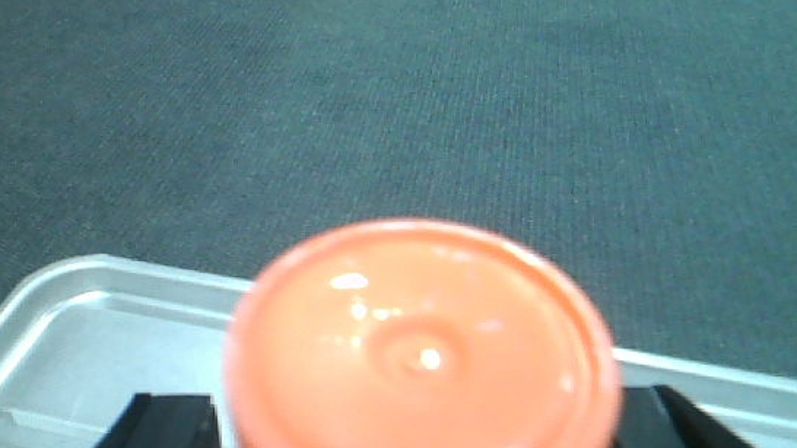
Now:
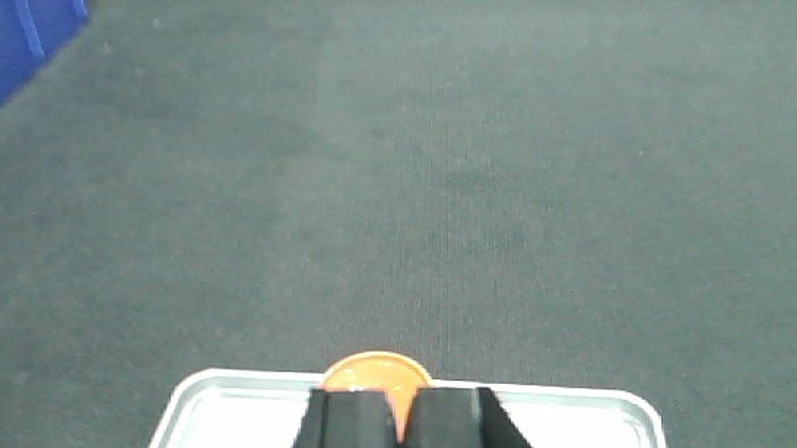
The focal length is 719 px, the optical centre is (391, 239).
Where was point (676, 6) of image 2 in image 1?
out of view
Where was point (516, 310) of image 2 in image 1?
[668, 228]
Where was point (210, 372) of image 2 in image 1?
[98, 261]
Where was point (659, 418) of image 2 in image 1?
out of view
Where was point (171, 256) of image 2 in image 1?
[95, 80]
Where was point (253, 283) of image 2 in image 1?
[217, 134]
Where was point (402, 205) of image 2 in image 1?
[474, 55]
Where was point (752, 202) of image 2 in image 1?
out of view
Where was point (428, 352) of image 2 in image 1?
hidden
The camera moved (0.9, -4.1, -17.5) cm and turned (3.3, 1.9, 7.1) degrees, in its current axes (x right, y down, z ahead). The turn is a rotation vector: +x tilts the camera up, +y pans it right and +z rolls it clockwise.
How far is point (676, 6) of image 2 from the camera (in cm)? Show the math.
Match in image 1: out of view, so can't triangulate
Depth by eye ≈ 73.7 cm
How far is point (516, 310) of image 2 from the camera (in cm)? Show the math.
Match in image 1: (668, 228)
Lens distortion: small
Without the rotation = (668, 228) rotated by (-3.3, -1.9, -7.1) degrees = (640, 237)
Disparity in x = 640 - 516 = 124 px
Pixels from centre = 640 - 391 = 249 px
Depth = (focal length · move right - pixels from centre · move ahead) / disparity = (719 · 0.9 - 249 · (-17.5)) / 124 = (647.1 - (-4357.5)) / 124 = 5004.6 / 124 = 40.4 cm
